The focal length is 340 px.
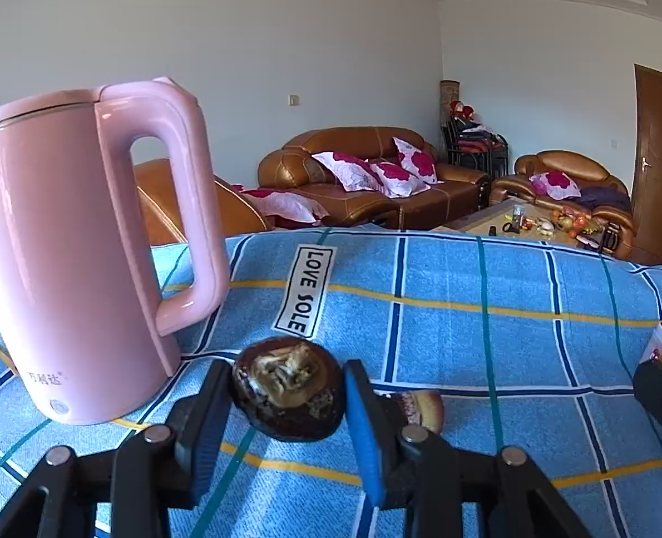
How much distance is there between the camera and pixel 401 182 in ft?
7.876

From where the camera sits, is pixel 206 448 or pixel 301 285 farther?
pixel 301 285

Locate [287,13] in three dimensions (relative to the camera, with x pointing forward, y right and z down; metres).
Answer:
(2.158, -0.270, -2.065)

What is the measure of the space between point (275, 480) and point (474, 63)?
15.631 ft

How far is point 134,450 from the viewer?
62mm

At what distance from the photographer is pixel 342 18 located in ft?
8.344

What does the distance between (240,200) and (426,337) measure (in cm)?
88.3

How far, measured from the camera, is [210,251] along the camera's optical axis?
0.659 ft

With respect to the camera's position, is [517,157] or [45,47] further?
[517,157]

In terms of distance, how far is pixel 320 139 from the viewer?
2485 mm

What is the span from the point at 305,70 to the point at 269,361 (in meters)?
2.878

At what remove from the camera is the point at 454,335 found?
0.843 feet

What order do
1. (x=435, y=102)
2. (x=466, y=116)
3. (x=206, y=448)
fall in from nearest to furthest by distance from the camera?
(x=206, y=448), (x=466, y=116), (x=435, y=102)

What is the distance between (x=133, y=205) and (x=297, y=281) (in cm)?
15.3

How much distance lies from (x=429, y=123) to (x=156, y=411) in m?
4.315

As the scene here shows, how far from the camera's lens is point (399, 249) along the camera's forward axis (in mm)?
316

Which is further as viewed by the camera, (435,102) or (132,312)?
(435,102)

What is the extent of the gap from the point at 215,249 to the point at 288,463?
13.6cm

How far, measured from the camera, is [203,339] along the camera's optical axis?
271mm

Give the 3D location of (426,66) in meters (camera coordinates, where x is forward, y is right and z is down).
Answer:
(3.576, 1.263, -2.495)

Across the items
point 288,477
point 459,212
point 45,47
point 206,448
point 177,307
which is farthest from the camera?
point 459,212

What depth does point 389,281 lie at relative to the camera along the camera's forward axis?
293mm

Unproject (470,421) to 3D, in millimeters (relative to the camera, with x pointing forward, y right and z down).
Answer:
(195, 95, 98)
